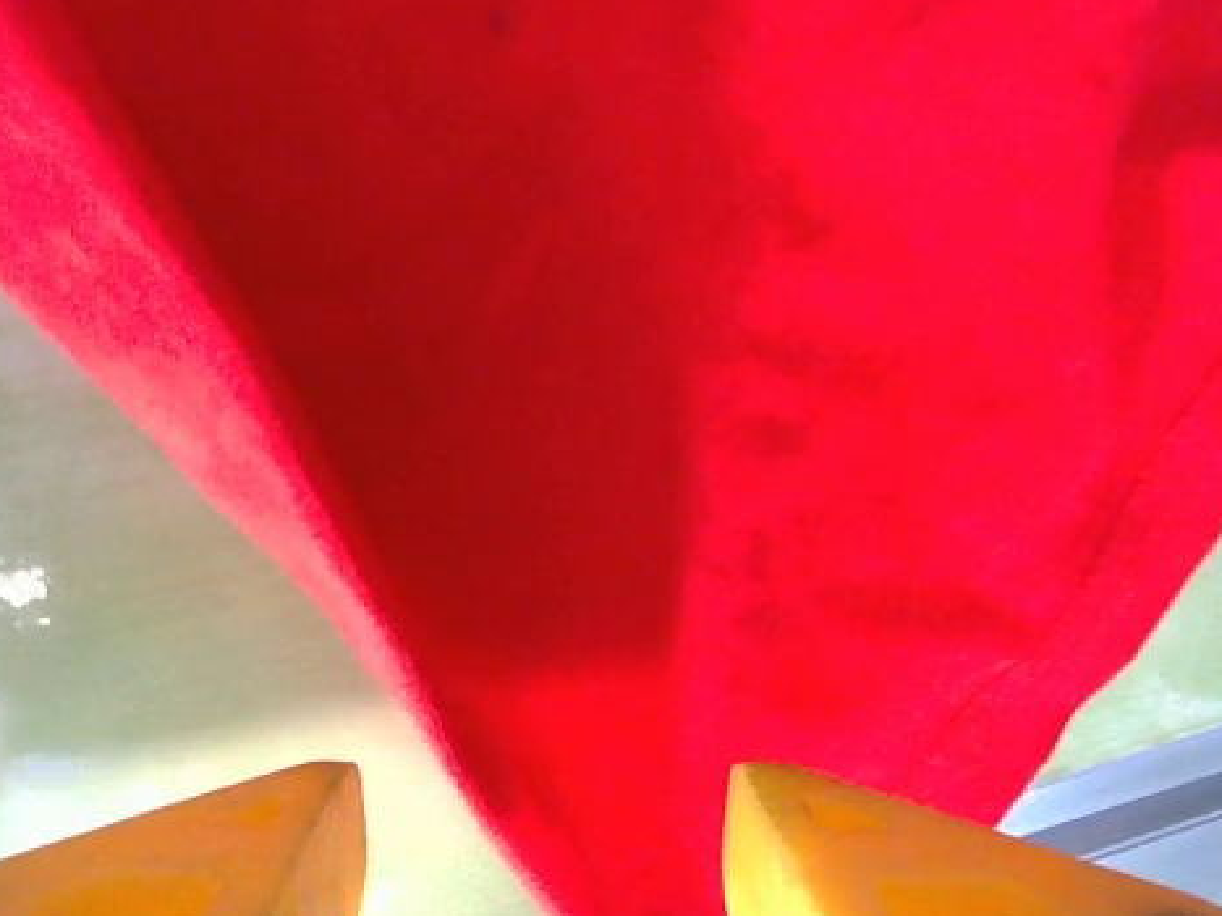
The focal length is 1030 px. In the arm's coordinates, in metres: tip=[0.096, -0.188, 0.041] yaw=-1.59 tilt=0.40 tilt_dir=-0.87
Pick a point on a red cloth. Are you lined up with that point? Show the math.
Red cloth: at (744, 265)
Where the gripper would land: (473, 625)
Gap right in the image ≈ 0.032 m
Gap up in the image ≈ 0.042 m
Image right, in the arm's axes = (cos(yaw), sin(yaw)) = (cos(-1.59), sin(-1.59)) = (-0.019, -1.000)
Image up, in the arm's axes = (-sin(yaw), cos(yaw)) = (1.000, -0.019)
Move = gap right × image right + gap up × image up = 0.032 × (-0.019, -1.000) + 0.042 × (1.000, -0.019) = (0.041, -0.033) m
New position = tip + move = (0.096, -0.188) + (0.041, -0.033) = (0.137, -0.221) m
Length of the move = √(0.041² + (-0.033)²) = 0.053 m
Lined up (within 0.02 m)? 0.053 ≥ 0.02, so no
